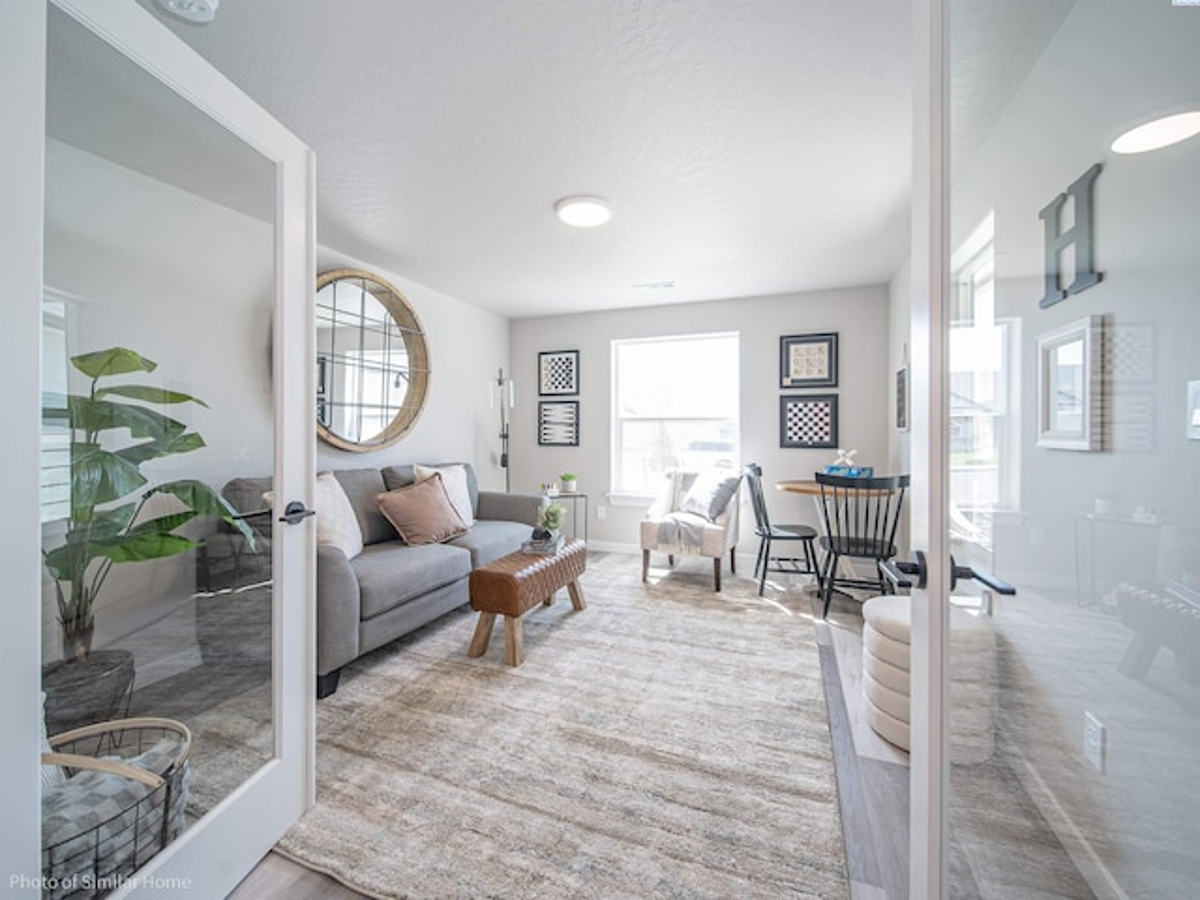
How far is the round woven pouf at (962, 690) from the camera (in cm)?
101.1
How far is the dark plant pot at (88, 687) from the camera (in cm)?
108.2
